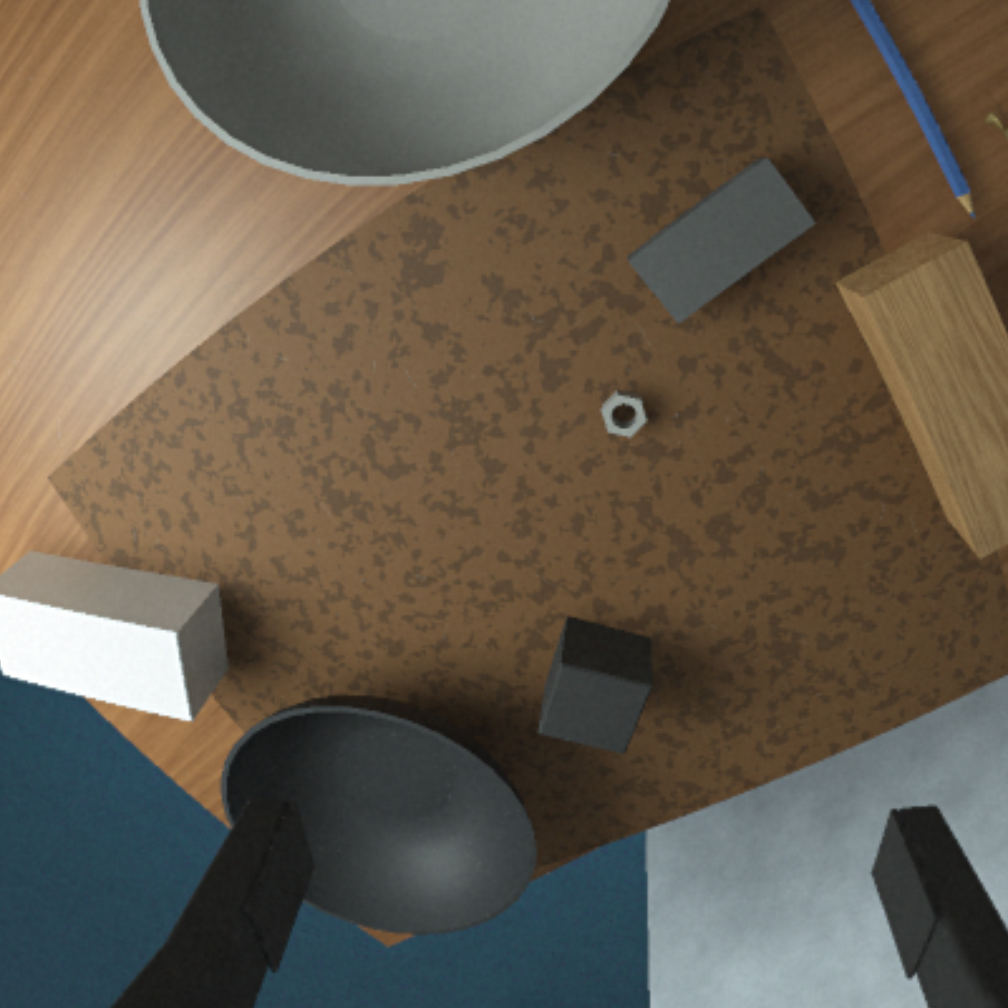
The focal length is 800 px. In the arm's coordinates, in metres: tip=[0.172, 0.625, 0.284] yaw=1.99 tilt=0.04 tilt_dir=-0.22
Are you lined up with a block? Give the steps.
Block: pixel (721, 238)
Where the gripper would land: (615, 373)
Error right in the picture ≈ 0.036 m
Error up in the picture ≈ 0.057 m
Picture right, in the arm's axes = (cos(yaw), sin(yaw)) = (cos(1.99), sin(1.99)) = (-0.407, 0.913)
Picture up, in the arm's axes = (-sin(yaw), cos(yaw)) = (-0.913, -0.407)
Move = error right × picture right + error up × picture up = 0.036 × (-0.407, 0.913) + 0.057 × (-0.913, -0.407) = (-0.067, 0.010) m
Goal = tip + move = (0.172, 0.625) + (-0.067, 0.010) = (0.105, 0.635) m
Distance to move = √((-0.067)² + 0.010²) = 0.068 m
Lined up (within 0.02 m)? 0.068 ≥ 0.02, so no
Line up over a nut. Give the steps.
Nut: pixel (628, 424)
Where the gripper would land: (615, 373)
Error right in the picture ≈ 0.006 m
Error up in the picture ≈ -0.020 m
Picture right, in the arm's axes = (cos(yaw), sin(yaw)) = (cos(1.99), sin(1.99)) = (-0.407, 0.913)
Picture up, in the arm's axes = (-sin(yaw), cos(yaw)) = (-0.913, -0.407)
Move = error right × picture right + error up × picture up = 0.006 × (-0.407, 0.913) + (-0.020) × (-0.913, -0.407) = (0.016, 0.014) m
Goal = tip + move = (0.172, 0.625) + (0.016, 0.014) = (0.188, 0.639) m
Distance to move = √(0.016² + 0.014²) = 0.021 m
Lined up to begin with (within 0.02 m)? 0.021 ≥ 0.02, so no
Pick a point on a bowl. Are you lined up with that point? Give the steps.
Bowl: pixel (404, 6)
Where the gripper would land: (615, 373)
Error right in the picture ≈ -0.084 m
Error up in the picture ≈ 0.148 m
Picture right, in the arm's axes = (cos(yaw), sin(yaw)) = (cos(1.99), sin(1.99)) = (-0.407, 0.913)
Picture up, in the arm's axes = (-sin(yaw), cos(yaw)) = (-0.913, -0.407)
Move = error right × picture right + error up × picture up = -0.084 × (-0.407, 0.913) + 0.148 × (-0.913, -0.407) = (-0.101, -0.137) m
Goal = tip + move = (0.172, 0.625) + (-0.101, -0.137) = (0.071, 0.488) m
Distance to move = √((-0.101)² + (-0.137)²) = 0.170 m
Lined up (within 0.02 m)? 0.170 ≥ 0.02, so no
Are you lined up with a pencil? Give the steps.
Pencil: pixel (898, 69)
Where the gripper would land: (615, 373)
Error right in the picture ≈ 0.104 m
Error up in the picture ≈ 0.130 m
Picture right, in the arm's axes = (cos(yaw), sin(yaw)) = (cos(1.99), sin(1.99)) = (-0.407, 0.913)
Picture up, in the arm's axes = (-sin(yaw), cos(yaw)) = (-0.913, -0.407)
Move = error right × picture right + error up × picture up = 0.104 × (-0.407, 0.913) + 0.130 × (-0.913, -0.407) = (-0.161, 0.042) m
Goal = tip + move = (0.172, 0.625) + (-0.161, 0.042) = (0.011, 0.667) m
Distance to move = √((-0.161)² + 0.042²) = 0.166 m
Lined up (within 0.02 m)? 0.166 ≥ 0.02, so no
